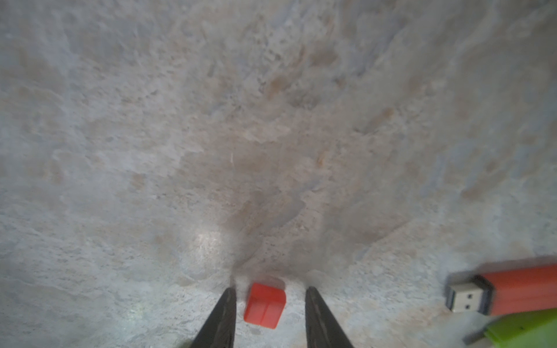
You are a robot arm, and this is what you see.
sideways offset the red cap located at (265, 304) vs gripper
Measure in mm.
left by 3
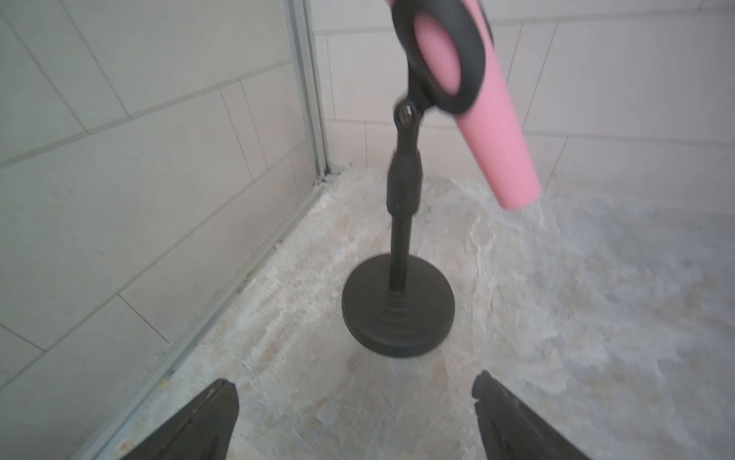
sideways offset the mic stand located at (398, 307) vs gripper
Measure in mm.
right by 37
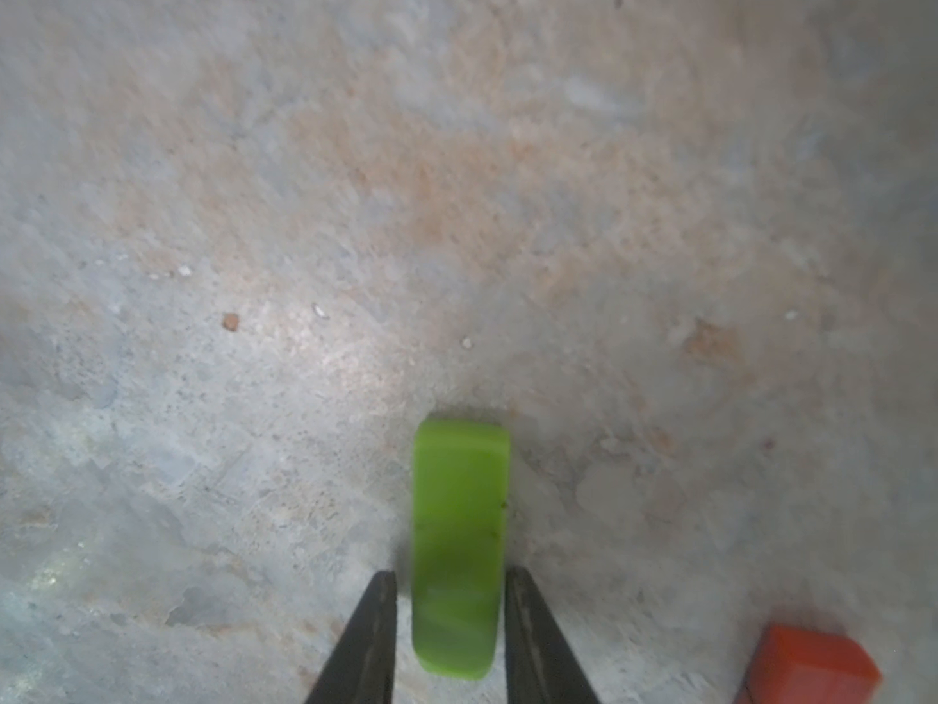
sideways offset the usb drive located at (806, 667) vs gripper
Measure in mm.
right by 69
